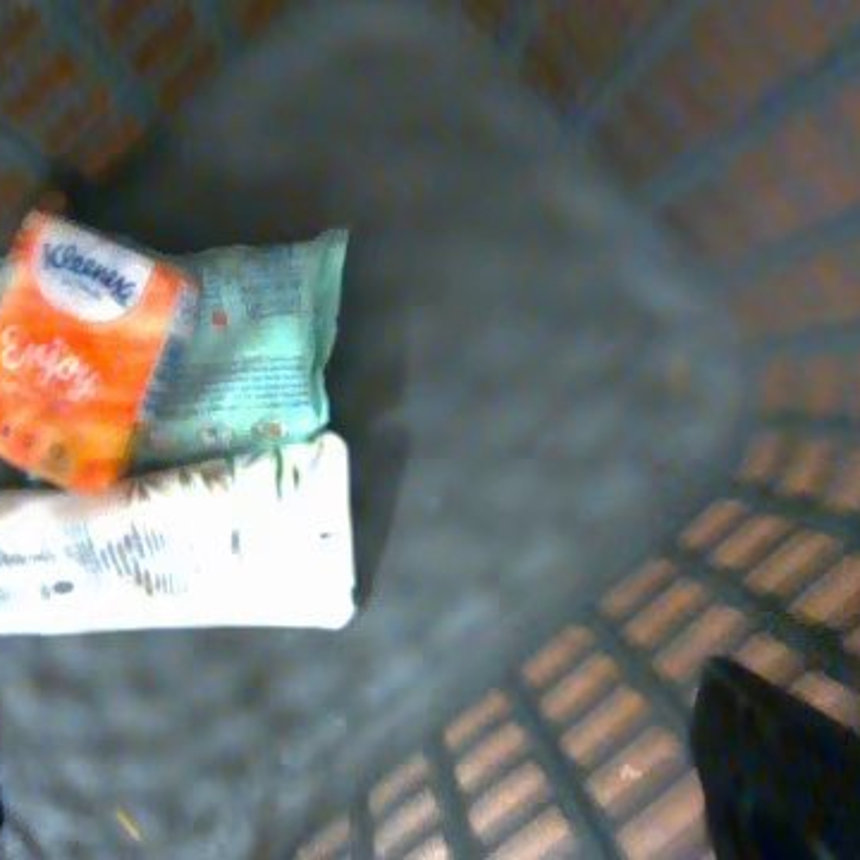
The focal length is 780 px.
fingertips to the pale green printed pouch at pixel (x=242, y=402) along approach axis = 0.169 metres
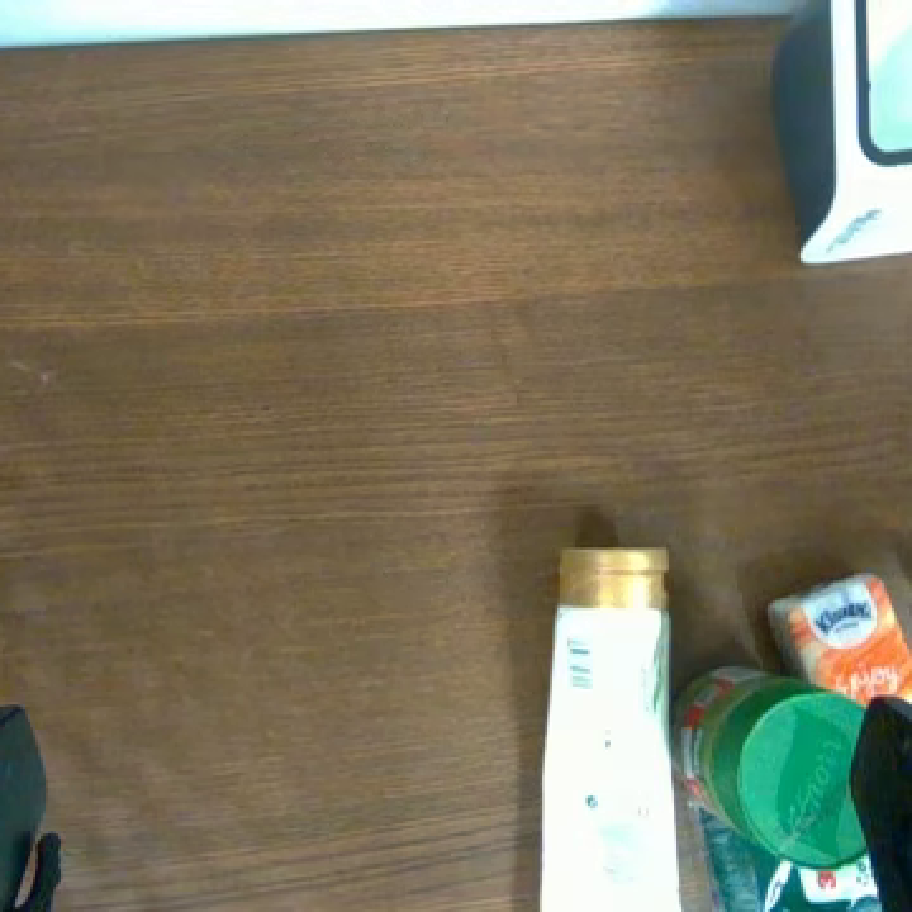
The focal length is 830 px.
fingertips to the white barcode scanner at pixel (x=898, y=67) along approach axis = 0.328 metres
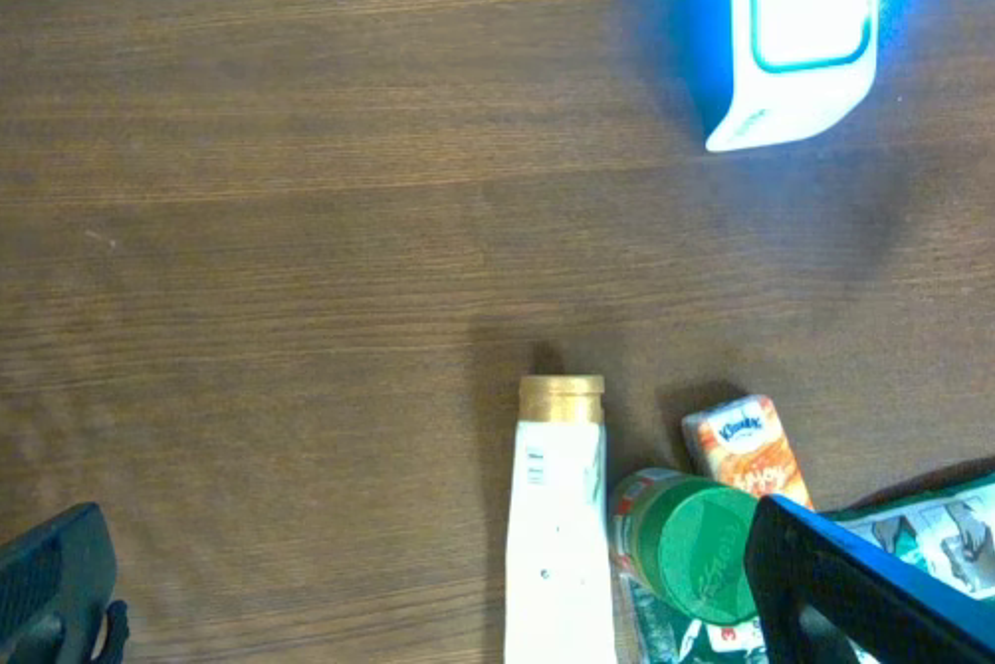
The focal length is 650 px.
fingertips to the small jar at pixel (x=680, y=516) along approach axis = 0.163 metres
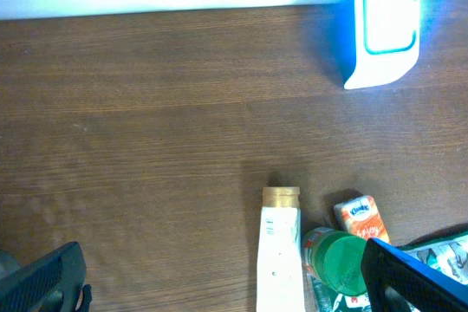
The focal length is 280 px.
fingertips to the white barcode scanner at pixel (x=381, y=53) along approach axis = 0.318 metres
